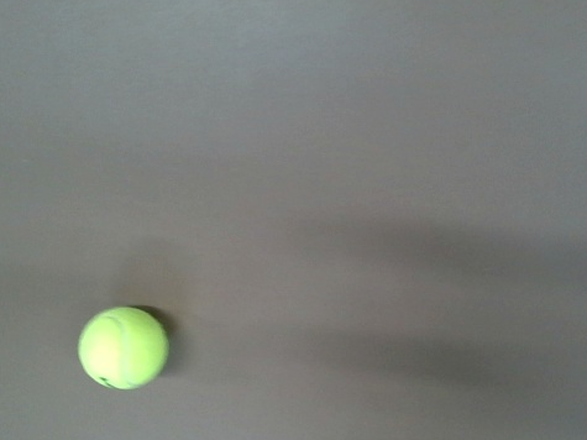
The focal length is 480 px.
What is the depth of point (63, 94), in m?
0.353
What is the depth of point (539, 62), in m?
0.322
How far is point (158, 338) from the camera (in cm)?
39.0
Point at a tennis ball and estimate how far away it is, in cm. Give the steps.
Pixel: (124, 346)
Edges: (78, 347), (167, 347)
Span in the image = 167 − 78 = 89 px
Real span ≈ 6.7 cm
Distance = focal length × real span / span in the image = 480 × 6.7 / 89 = 36.1 cm
